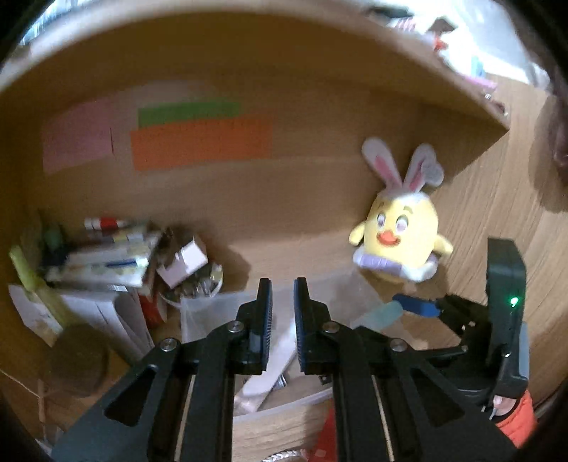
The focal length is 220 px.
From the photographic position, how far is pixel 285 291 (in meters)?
0.300

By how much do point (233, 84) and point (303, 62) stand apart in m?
0.110

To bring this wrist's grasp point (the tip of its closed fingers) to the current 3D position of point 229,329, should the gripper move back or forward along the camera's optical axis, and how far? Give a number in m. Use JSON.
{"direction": "back", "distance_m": 0.056}

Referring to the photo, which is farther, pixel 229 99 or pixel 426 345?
pixel 426 345

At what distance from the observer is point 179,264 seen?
0.271 metres

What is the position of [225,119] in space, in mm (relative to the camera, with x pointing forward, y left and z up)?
(267, 82, 154)

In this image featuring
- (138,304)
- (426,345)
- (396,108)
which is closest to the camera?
(138,304)

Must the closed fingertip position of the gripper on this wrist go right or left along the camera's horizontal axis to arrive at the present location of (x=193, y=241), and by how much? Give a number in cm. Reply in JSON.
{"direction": "left", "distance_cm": 12.2}

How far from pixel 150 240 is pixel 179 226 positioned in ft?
0.228

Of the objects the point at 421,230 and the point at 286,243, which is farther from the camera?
the point at 286,243

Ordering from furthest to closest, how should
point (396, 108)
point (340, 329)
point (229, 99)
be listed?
1. point (396, 108)
2. point (229, 99)
3. point (340, 329)

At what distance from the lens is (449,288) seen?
352 mm

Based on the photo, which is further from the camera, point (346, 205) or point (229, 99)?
point (346, 205)

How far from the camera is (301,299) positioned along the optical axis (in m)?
0.098

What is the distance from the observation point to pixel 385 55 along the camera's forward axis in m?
0.117

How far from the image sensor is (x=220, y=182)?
1.027 ft

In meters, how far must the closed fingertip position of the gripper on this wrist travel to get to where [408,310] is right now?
0.171

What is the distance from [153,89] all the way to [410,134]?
0.475 metres

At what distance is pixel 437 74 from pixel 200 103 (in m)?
0.275

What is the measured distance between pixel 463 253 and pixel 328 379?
13.26 inches

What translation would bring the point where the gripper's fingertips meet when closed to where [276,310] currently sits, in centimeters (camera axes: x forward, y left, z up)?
(18.5, 1.3, -8.3)

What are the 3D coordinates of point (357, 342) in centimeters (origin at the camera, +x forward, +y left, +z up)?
(6.6, -2.5, -3.8)

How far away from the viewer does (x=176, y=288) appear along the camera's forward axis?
0.924 feet

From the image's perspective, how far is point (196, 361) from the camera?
0.061m

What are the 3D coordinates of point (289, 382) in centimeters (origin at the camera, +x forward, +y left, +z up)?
(23.6, -0.6, -19.6)

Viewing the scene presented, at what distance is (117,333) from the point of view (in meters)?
0.176

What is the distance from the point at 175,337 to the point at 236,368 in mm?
279
